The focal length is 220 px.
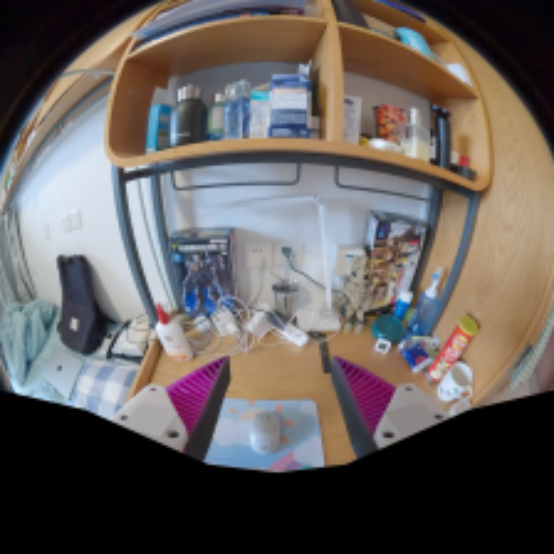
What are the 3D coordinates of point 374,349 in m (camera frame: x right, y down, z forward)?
(0.306, 0.232, 0.606)

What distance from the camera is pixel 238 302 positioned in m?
0.706

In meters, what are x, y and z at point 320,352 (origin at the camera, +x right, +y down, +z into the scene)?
(0.127, 0.227, 0.611)

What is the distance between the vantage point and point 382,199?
58.8 centimetres

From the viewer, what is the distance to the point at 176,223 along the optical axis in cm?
63.0

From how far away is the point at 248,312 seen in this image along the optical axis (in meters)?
0.723

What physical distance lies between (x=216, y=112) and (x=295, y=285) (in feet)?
1.859

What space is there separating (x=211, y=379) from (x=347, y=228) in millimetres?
622

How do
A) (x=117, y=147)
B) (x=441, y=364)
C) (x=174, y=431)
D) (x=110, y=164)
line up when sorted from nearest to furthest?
(x=174, y=431) < (x=117, y=147) < (x=441, y=364) < (x=110, y=164)

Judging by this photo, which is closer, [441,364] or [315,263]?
[441,364]

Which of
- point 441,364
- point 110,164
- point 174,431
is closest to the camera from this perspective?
point 174,431

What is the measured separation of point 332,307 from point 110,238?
2.903 ft

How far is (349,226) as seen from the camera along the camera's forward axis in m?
0.638

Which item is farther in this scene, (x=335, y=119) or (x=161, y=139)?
(x=161, y=139)

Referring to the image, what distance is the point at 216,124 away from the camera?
415 mm

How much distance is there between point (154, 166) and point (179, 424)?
547 millimetres

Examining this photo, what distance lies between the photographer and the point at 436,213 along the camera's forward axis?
1.821 feet

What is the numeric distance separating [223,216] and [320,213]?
0.934 ft

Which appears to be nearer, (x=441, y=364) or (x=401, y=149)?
(x=401, y=149)

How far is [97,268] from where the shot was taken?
0.713 metres

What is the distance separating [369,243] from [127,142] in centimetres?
69.1

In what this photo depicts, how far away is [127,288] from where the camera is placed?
0.766 m

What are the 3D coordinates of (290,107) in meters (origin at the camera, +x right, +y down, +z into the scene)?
(0.021, -0.272, 0.269)
